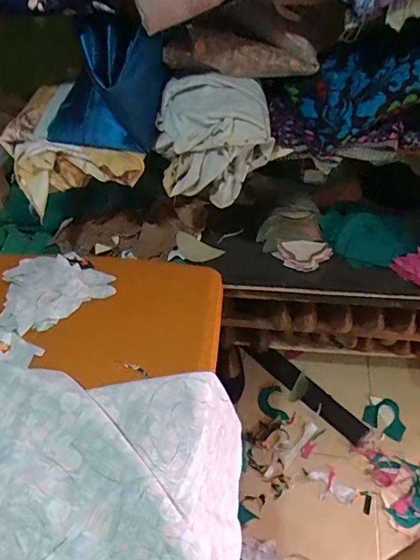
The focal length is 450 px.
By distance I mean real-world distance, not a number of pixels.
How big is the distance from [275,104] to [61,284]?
491mm

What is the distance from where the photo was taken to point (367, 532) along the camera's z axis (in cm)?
114.5

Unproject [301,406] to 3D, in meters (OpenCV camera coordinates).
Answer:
(0.284, 0.392, 1.384)

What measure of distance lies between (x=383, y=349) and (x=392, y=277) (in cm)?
42.0

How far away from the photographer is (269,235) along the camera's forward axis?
956mm

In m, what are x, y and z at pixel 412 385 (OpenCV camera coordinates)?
(0.641, 0.334, 1.416)

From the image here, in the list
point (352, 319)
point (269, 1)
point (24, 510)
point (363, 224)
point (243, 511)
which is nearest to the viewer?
point (24, 510)

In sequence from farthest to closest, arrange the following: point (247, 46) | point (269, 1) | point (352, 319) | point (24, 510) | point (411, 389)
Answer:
point (411, 389)
point (352, 319)
point (247, 46)
point (269, 1)
point (24, 510)

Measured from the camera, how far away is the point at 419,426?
1333mm

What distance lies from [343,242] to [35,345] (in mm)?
635

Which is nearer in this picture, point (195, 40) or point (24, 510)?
point (24, 510)

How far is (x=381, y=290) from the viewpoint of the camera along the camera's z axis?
879mm

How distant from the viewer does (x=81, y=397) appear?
60.1 cm

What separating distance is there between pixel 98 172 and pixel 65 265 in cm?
17.7

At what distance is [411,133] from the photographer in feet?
2.394

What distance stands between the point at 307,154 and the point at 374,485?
93.9 cm

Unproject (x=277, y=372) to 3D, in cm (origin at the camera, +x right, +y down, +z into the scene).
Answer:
(21.8, 29.9, 144.2)

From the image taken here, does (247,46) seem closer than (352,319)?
Yes

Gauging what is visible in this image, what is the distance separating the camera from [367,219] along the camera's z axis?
97.0cm

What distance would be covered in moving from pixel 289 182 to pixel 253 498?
84.3 cm

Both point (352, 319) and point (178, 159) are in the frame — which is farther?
point (352, 319)

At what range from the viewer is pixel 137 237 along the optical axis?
40.53 inches

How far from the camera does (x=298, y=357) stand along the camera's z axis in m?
1.461
